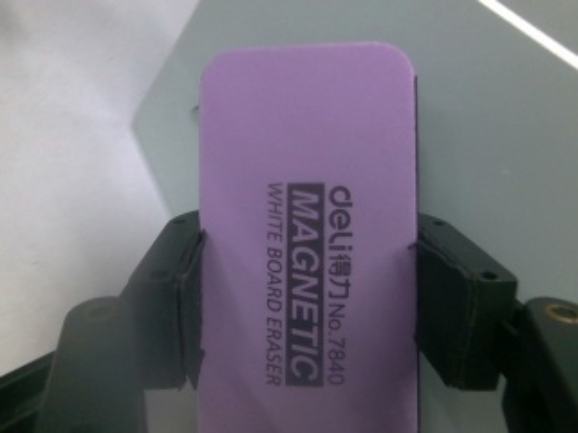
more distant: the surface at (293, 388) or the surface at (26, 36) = surface at (26, 36)
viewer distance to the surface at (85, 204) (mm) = 167
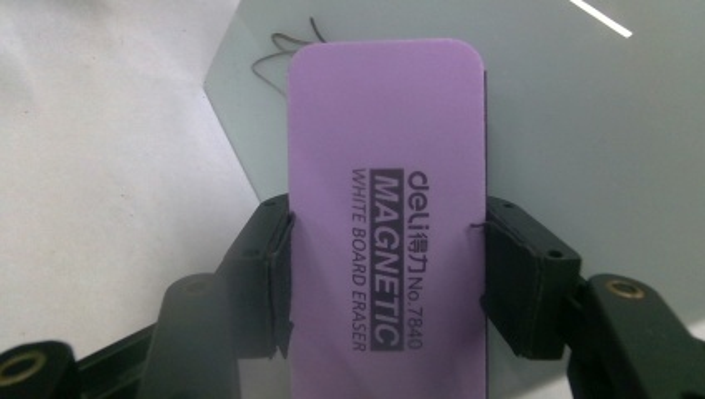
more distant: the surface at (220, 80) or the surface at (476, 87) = surface at (220, 80)
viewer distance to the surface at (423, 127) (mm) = 84
